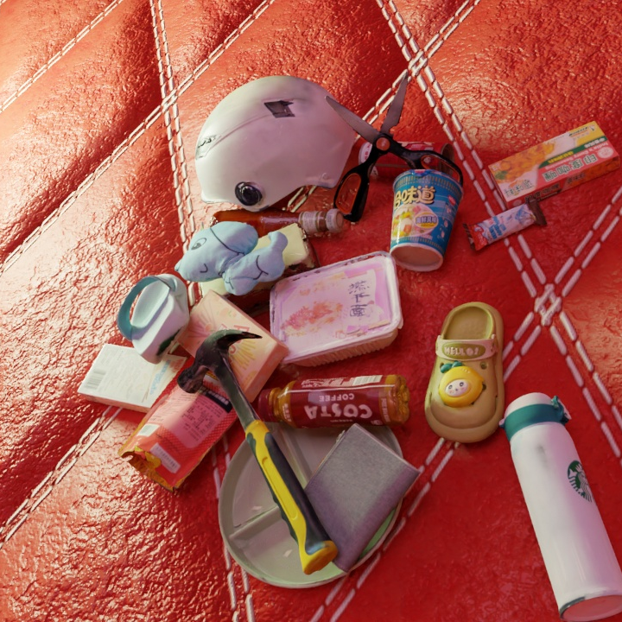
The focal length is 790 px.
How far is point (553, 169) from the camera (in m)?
1.055
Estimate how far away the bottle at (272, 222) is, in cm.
117.1
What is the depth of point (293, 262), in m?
1.072
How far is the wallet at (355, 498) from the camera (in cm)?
85.3
